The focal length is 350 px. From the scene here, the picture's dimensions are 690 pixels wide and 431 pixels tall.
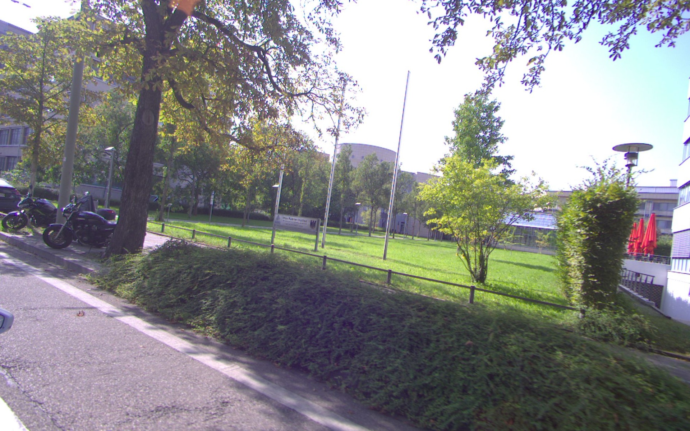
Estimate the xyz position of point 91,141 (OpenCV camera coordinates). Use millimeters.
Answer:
(-17117, -5392, 23817)

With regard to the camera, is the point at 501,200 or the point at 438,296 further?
the point at 501,200

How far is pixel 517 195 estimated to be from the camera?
10.2 m

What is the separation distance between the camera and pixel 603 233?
7.38 metres

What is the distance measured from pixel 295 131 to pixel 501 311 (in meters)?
5.86

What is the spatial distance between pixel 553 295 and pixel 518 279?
2984mm

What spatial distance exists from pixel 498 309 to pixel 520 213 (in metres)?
4.16

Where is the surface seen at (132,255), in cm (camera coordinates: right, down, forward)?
(-401, 54, 664)

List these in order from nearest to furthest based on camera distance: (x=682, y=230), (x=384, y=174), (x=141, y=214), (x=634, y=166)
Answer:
1. (x=141, y=214)
2. (x=634, y=166)
3. (x=682, y=230)
4. (x=384, y=174)

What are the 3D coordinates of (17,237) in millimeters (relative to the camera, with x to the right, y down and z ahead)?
(-8760, 318, 9452)

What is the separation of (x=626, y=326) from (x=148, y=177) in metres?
10.3

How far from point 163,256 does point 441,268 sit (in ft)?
36.8

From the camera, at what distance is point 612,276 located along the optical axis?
7311 mm

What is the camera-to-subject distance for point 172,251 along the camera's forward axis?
21.5 feet

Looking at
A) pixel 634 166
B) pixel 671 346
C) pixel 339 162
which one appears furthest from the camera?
pixel 339 162

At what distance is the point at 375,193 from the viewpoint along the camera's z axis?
131 ft

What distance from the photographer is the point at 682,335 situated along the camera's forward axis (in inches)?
300

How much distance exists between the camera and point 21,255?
784cm

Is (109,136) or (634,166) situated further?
(109,136)

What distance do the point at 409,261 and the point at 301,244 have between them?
519 centimetres

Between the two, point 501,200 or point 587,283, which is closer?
point 587,283

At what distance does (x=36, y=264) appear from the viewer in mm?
7100

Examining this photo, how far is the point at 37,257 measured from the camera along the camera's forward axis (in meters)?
7.95
